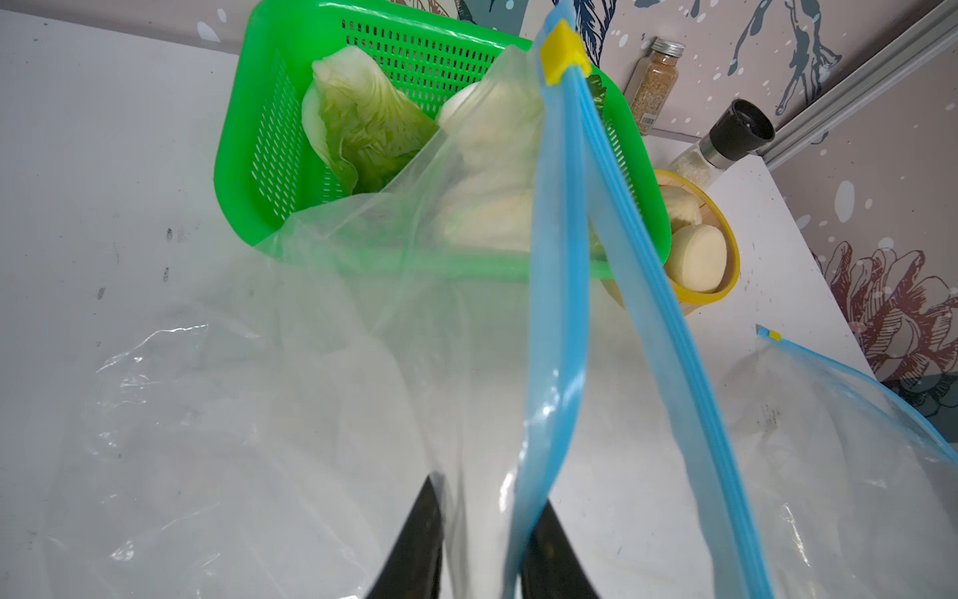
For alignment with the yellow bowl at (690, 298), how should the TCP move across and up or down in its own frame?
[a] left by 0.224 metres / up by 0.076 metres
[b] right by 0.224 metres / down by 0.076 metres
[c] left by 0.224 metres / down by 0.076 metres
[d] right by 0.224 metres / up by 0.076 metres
b

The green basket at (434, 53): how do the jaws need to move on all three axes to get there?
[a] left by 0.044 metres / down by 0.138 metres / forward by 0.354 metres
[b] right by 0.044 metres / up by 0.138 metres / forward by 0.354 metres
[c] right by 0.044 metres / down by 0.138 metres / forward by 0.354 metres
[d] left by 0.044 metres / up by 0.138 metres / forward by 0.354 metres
d

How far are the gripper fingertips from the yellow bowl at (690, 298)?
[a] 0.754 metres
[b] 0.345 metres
b

